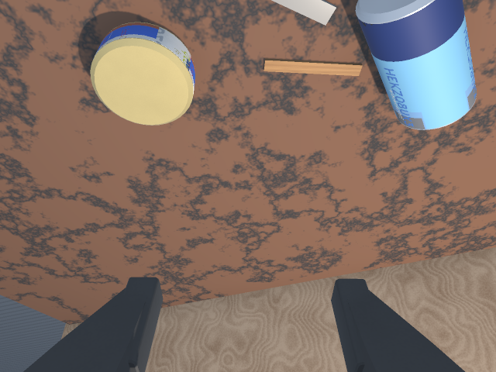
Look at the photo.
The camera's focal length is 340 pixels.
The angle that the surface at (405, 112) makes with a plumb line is 36 deg.
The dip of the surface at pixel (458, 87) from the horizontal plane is 24 deg.
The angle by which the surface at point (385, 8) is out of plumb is 0 deg.
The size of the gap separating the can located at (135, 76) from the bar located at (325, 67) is 6.3 cm.
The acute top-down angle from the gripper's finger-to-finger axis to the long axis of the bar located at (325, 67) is 4 deg.
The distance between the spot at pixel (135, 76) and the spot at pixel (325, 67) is 16.8 cm.
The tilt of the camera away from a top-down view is 50 deg.
